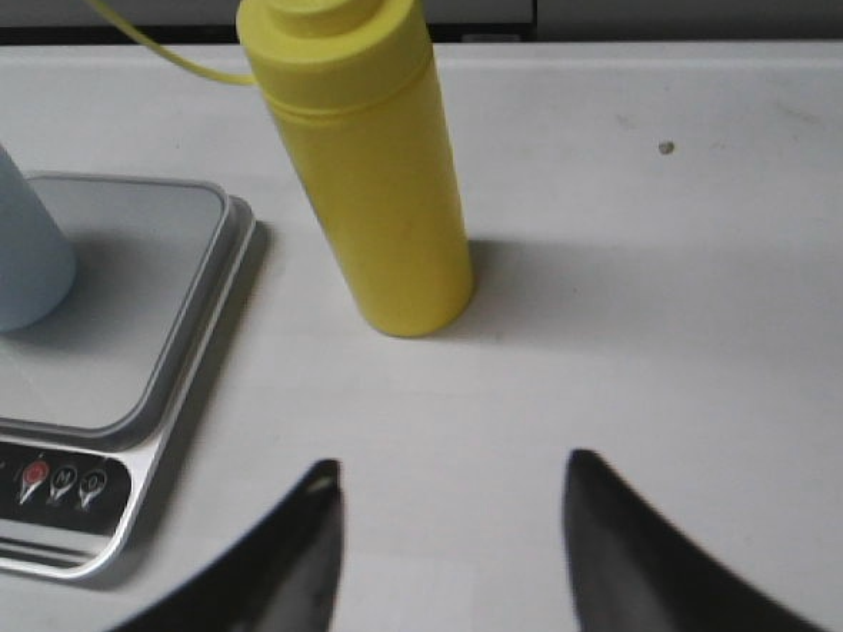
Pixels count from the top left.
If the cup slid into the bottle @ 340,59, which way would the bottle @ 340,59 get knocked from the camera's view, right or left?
right

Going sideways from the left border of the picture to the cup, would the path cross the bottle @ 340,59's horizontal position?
no

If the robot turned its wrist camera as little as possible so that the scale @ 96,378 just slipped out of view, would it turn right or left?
right

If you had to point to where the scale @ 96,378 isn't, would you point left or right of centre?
right

